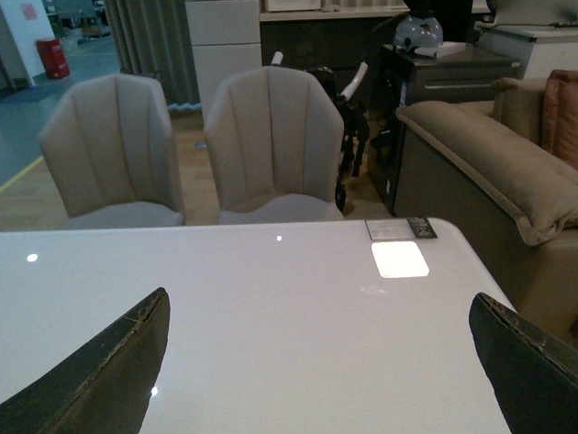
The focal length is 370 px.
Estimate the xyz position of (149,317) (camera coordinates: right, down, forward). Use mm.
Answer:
(-33, 24, 86)

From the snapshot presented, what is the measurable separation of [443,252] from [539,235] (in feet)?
1.396

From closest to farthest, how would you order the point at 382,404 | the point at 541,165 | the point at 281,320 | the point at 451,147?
1. the point at 382,404
2. the point at 281,320
3. the point at 541,165
4. the point at 451,147

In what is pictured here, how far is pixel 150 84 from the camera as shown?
3.751 ft

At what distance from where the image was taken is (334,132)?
44.93 inches

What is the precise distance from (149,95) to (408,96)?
47.69 inches

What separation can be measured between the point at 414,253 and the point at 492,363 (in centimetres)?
65.2

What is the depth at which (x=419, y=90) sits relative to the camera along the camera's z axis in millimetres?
1752

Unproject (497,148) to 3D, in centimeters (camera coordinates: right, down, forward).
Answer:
(68.4, -22.6, 119.1)

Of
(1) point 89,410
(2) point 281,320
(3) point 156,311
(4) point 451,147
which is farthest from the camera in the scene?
(4) point 451,147

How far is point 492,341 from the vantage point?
89 mm

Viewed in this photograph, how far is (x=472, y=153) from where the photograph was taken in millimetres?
1264

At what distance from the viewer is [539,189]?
0.984 meters

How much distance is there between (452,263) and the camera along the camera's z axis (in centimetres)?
68.6

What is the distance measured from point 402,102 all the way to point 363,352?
5.208ft

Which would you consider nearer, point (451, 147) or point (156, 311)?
point (156, 311)

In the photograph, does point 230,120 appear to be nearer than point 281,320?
No

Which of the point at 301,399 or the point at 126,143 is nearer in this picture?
the point at 301,399

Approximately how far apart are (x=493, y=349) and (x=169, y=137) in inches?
47.42

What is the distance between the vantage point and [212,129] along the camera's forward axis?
3.604ft

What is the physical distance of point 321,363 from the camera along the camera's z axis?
50.5cm

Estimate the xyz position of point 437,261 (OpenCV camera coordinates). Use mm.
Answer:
(281, 84, 691)

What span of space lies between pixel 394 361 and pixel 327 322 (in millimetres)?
113
